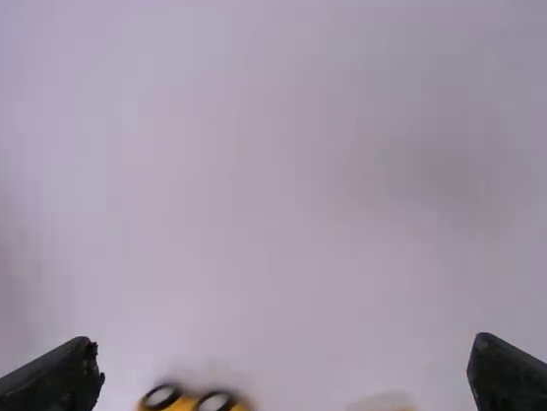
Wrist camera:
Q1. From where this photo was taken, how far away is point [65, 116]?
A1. 25.5cm.

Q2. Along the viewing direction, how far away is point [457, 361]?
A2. 19.2cm.

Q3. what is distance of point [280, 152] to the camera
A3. 20.3cm.

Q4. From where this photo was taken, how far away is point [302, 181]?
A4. 20.2cm.

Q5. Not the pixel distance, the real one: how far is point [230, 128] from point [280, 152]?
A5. 3.1cm.

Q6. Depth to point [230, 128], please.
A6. 21.1cm.

